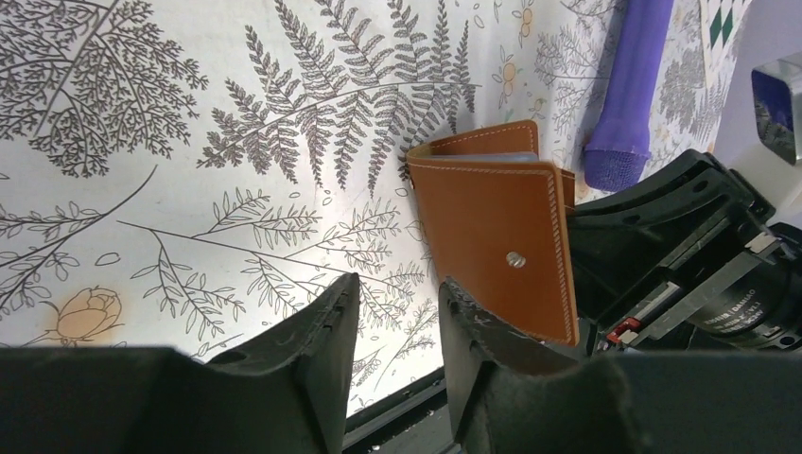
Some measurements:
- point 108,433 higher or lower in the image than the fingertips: lower
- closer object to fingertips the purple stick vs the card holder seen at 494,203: the card holder
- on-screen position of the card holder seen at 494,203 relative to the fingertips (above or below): above
